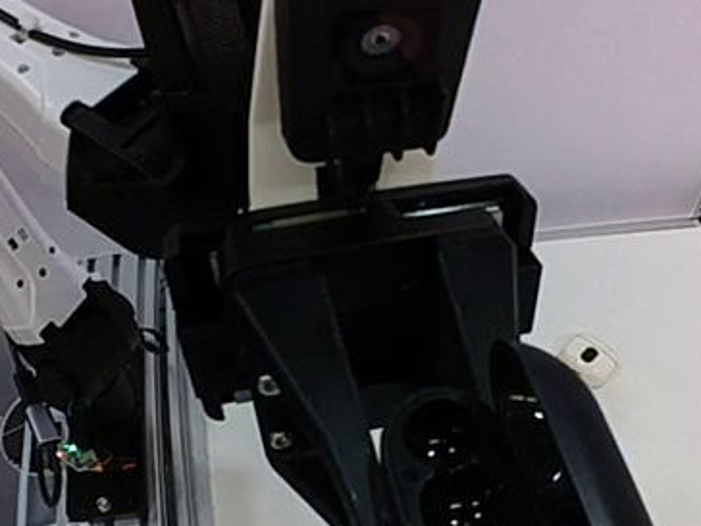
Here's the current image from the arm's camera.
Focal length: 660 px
The picture puts pixel (698, 409) at a depth of 56 centimeters.
The picture puts pixel (104, 16) at a depth of 52 centimeters.
The picture puts pixel (519, 388) at a depth of 11 centimeters.
The picture puts pixel (536, 176) at a depth of 75 centimeters.
The picture puts pixel (684, 413) at a depth of 55 centimeters.
